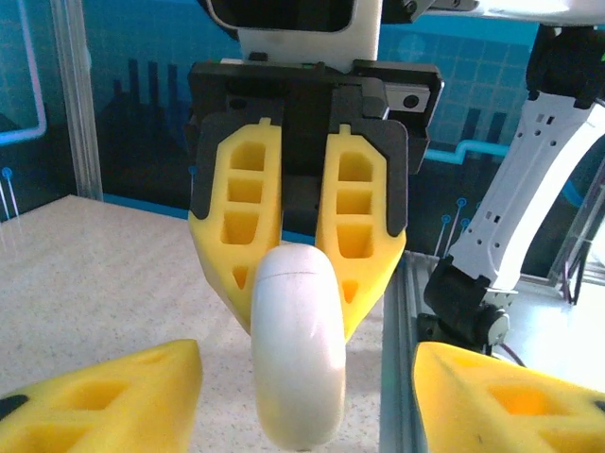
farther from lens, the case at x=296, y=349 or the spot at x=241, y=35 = The spot at x=241, y=35.
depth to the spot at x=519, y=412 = 6.7 cm.
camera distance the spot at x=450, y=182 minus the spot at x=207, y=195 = 57.2 cm.
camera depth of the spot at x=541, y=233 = 67.5 cm.
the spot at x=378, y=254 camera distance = 10.6 cm.
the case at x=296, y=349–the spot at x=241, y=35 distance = 11.2 cm.
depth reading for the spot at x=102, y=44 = 73.1 cm.
